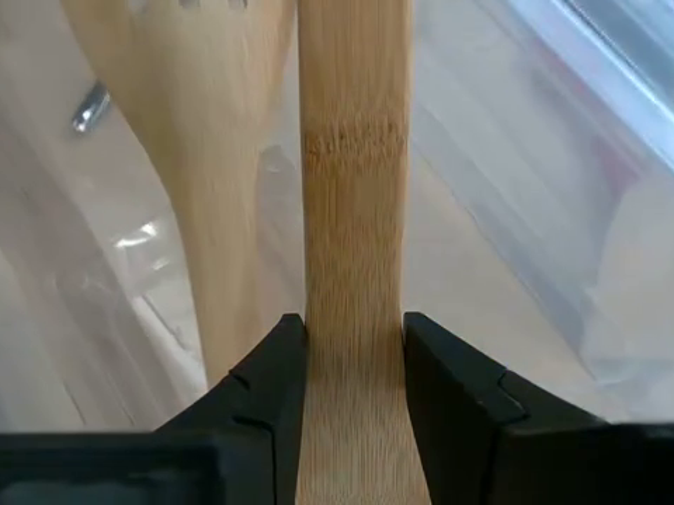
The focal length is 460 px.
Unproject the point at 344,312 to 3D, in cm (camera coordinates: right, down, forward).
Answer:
(0.1, 1.3, 9.7)

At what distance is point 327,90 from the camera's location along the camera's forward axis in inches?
3.51

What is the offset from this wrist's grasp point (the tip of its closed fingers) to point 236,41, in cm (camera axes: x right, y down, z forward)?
(-3.0, -7.3, 0.6)

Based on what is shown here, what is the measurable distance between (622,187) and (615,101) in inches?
2.26

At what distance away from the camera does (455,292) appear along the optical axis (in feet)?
0.793

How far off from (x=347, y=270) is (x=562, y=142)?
9.14 inches

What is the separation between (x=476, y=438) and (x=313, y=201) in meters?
0.053

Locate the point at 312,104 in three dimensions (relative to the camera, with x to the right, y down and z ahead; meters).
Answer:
(-0.005, -0.029, 0.090)

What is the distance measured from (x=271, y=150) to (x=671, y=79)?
25.4cm

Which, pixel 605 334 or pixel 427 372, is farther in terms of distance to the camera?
pixel 605 334

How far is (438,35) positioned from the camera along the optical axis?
0.955 ft

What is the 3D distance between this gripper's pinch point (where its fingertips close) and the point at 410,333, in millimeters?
19

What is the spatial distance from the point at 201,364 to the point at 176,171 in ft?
0.419

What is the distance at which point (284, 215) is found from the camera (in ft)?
0.805

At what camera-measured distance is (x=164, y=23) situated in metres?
0.108

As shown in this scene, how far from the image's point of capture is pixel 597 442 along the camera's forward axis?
0.043m

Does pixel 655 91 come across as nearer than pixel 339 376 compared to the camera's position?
No

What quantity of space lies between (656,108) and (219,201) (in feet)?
0.949

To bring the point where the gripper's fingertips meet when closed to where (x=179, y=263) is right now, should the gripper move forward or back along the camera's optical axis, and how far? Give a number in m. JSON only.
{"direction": "forward", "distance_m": 0.124}

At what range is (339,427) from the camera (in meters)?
0.100

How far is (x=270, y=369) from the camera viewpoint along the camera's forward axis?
0.075m

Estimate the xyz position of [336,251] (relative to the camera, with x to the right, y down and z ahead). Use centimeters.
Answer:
(0.0, 0.0, 9.5)

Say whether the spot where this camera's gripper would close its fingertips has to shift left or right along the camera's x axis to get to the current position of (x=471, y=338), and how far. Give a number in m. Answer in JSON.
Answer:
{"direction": "right", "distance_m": 0.064}

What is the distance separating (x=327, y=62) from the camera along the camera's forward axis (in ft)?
0.290

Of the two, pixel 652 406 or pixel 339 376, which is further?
pixel 652 406
